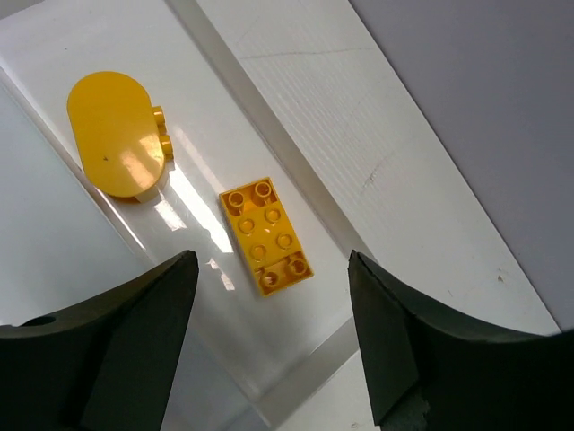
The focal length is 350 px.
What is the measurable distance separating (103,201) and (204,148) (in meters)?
0.064

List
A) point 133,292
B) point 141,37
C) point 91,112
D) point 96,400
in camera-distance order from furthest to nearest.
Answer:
point 141,37 → point 91,112 → point 133,292 → point 96,400

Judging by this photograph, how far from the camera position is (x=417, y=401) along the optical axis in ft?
0.244

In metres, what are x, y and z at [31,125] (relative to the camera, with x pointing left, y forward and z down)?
(0.137, 0.187, -0.051)

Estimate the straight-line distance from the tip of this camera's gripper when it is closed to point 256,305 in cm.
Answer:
7.4

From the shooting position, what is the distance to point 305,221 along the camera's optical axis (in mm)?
226

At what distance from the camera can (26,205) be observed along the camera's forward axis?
0.603 feet

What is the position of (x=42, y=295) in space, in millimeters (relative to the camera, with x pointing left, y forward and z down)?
(129, 183, 39)

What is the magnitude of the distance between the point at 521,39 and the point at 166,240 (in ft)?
0.724

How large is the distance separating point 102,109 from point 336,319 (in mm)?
179

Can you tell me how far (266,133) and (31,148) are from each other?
0.130m

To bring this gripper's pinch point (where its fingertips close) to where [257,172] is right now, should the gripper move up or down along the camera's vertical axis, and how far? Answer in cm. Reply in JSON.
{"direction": "up", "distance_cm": 4.6}

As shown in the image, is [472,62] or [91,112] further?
[472,62]

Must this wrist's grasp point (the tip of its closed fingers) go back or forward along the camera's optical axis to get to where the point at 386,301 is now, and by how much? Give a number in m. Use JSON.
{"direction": "back", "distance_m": 0.053}

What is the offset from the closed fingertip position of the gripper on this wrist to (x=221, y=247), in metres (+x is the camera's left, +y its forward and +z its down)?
(0.033, 0.061, -0.001)

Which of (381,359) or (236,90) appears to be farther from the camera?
(236,90)

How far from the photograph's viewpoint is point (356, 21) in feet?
0.811

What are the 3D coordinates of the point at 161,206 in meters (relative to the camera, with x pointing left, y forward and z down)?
(0.072, 0.202, -0.008)

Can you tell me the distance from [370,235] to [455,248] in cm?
7.0

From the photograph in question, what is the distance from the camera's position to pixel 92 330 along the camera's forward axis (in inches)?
2.79

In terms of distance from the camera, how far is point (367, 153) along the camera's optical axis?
0.798 ft

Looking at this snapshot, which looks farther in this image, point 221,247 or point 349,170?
point 349,170

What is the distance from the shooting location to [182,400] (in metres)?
0.198

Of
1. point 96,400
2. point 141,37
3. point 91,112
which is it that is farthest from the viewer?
point 141,37

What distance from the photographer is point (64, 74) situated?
19.3cm

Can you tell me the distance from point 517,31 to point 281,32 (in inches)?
5.38

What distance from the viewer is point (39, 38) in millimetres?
191
